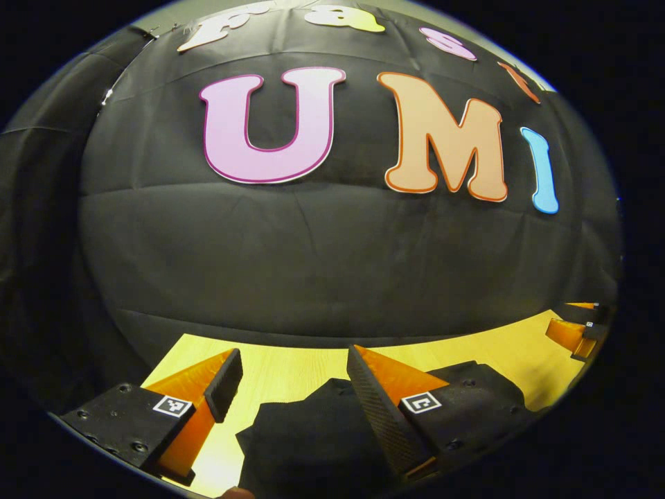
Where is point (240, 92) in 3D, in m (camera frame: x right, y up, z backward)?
(-0.163, 0.365, -0.305)

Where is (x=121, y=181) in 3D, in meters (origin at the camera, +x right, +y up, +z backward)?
(-0.474, 0.189, -0.304)

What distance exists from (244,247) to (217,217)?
0.081 m

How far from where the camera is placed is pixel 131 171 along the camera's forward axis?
30.8 cm

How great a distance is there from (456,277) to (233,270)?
479 millimetres

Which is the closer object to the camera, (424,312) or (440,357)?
(440,357)

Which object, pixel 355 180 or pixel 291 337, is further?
pixel 291 337

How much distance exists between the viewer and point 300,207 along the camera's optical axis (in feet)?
1.175

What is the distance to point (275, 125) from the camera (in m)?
0.327

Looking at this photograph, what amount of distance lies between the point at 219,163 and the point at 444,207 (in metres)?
0.432

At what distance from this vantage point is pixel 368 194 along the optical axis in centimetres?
36.1

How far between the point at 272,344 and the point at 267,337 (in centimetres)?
2.3

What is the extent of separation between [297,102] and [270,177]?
0.179 meters

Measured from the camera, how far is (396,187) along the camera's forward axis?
0.361 m

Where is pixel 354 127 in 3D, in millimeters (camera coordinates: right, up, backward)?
(48, 240, -330)

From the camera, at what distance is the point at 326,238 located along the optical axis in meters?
0.376

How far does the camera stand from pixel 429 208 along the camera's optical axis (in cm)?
37.8

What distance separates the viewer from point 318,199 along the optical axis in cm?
35.8

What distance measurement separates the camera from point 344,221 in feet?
1.216

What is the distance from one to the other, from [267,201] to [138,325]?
513mm

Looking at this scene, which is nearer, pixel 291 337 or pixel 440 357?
pixel 440 357
